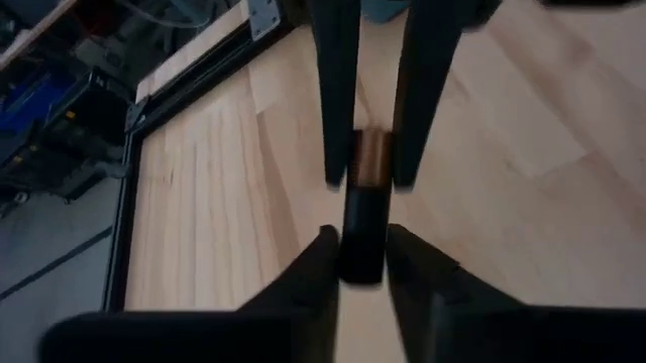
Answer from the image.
how big is the black copper-topped cylindrical battery lengthwise
[mm] Answer: about 46 mm
Tell me the width of the black copper-topped cylindrical battery in the real world. [mm] Answer: about 13 mm
In this picture, how far from the camera is the black copper-topped cylindrical battery? [mm] Answer: about 97 mm
